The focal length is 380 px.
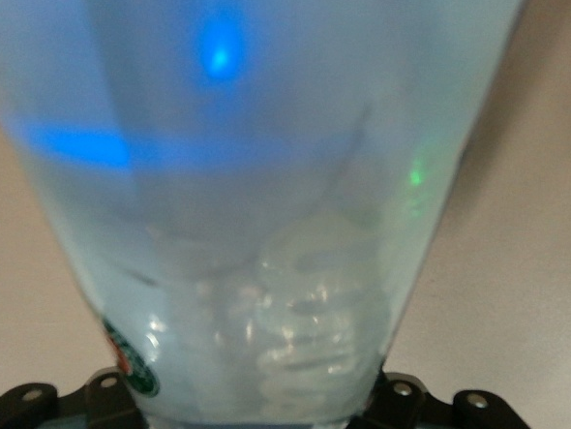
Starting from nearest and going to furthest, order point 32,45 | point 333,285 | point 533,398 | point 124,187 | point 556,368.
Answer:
point 32,45 < point 124,187 < point 333,285 < point 556,368 < point 533,398

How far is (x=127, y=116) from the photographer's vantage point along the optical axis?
0.106 m

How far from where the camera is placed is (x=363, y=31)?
3.74 inches

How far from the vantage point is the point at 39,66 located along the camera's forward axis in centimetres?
9.8

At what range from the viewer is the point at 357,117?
0.109 meters

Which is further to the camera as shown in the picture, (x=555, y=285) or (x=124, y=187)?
(x=555, y=285)

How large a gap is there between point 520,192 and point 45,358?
248 millimetres

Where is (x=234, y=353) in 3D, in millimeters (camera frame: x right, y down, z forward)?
(-20, 56, 150)

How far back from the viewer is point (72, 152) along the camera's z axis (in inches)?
4.48

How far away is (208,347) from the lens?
0.490 ft

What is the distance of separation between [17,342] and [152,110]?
170 millimetres

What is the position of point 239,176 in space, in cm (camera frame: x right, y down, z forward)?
(-1.5, -1.2, 11.9)

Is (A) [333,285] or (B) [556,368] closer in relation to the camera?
(A) [333,285]

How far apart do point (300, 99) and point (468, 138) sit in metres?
0.056

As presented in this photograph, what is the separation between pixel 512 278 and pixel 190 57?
161 millimetres

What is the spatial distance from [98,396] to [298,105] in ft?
0.329

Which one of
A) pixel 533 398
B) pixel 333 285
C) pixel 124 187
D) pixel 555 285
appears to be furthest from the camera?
pixel 533 398

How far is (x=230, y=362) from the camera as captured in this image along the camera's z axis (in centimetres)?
14.9

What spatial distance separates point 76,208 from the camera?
12.8 cm

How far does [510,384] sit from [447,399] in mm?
39

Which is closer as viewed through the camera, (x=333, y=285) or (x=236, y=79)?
(x=236, y=79)

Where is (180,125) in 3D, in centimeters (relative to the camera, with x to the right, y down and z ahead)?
(-3.0, -2.6, 10.8)

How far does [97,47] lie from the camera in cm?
9.5
